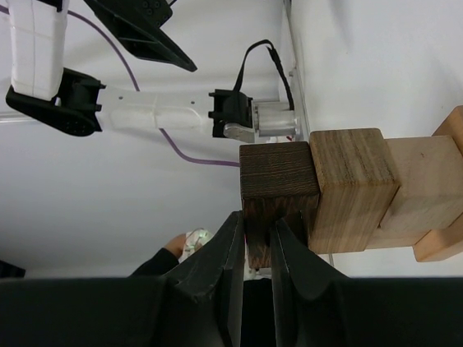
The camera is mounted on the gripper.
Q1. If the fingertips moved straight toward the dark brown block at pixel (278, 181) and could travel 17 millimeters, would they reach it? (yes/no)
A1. no

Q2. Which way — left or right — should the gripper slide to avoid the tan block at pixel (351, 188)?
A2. left

